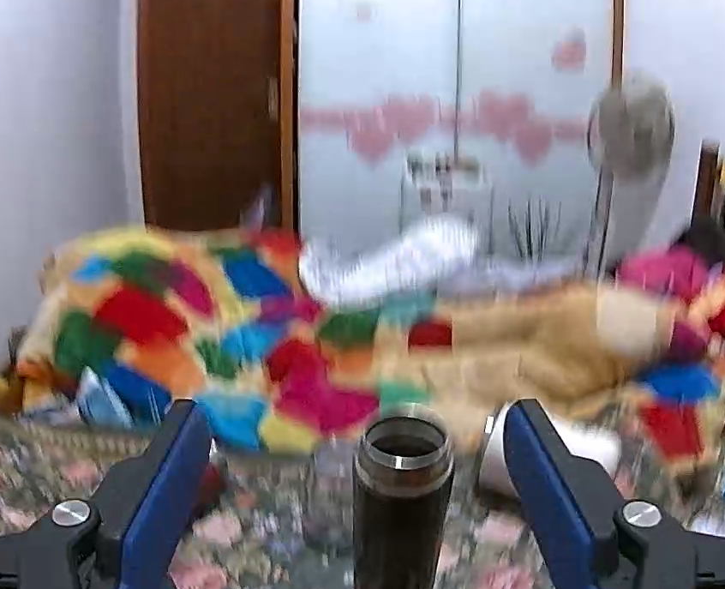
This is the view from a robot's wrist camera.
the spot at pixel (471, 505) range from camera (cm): 50.1
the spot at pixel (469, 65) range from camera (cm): 211.9
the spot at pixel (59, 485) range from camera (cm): 61.7
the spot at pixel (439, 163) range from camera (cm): 212.0
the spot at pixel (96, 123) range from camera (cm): 233.7
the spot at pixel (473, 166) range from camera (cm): 208.3
